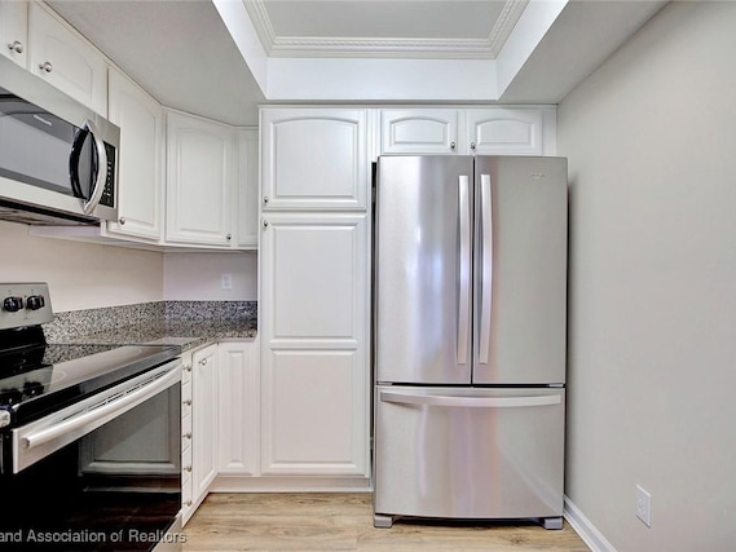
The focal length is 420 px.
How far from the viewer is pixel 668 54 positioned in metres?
1.43

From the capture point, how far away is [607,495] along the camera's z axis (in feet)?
5.78

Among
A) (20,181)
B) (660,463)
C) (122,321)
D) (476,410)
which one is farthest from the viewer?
(122,321)

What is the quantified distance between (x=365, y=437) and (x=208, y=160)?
177 centimetres

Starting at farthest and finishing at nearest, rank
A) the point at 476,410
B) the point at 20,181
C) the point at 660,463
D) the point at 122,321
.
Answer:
the point at 122,321
the point at 476,410
the point at 660,463
the point at 20,181

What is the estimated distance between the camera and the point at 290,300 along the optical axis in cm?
218

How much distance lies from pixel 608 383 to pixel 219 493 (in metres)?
2.01

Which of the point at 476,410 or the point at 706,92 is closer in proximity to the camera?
the point at 706,92

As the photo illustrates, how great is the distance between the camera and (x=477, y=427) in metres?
1.93

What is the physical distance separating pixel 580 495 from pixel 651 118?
1670 millimetres

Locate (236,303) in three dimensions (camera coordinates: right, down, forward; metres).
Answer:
(-0.88, 0.18, 2.76)

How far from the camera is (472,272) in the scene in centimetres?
192

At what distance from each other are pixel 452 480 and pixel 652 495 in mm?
787

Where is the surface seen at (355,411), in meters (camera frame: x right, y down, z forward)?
(-0.07, 0.71, 2.18)

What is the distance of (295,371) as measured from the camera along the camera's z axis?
218cm

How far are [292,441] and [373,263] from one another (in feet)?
3.37

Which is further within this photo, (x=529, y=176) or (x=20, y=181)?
(x=529, y=176)

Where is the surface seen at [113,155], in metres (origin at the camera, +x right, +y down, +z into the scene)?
(-1.02, -0.48, 1.65)

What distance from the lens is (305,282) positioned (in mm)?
2183

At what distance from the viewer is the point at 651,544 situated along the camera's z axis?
1.50m

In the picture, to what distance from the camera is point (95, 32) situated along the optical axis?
1.55 metres

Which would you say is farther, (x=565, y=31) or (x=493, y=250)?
(x=493, y=250)

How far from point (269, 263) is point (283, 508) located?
49.7 inches
